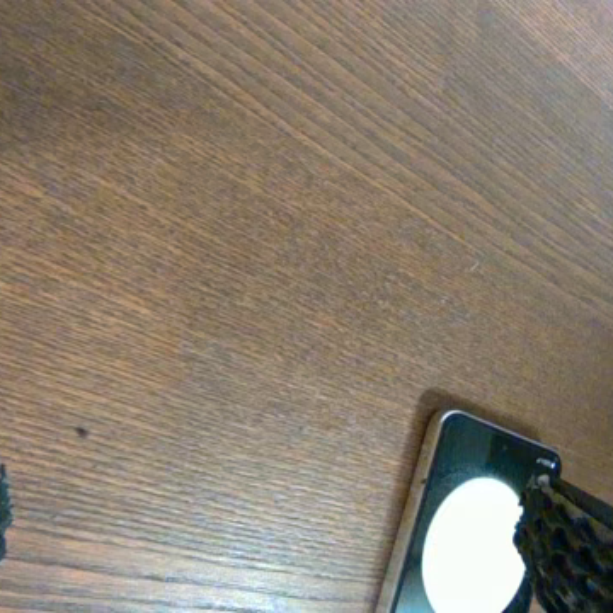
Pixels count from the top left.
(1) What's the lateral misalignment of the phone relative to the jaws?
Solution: Right: 70 mm
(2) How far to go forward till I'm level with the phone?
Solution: 72 mm
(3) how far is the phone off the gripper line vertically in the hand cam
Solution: Down: 109 mm
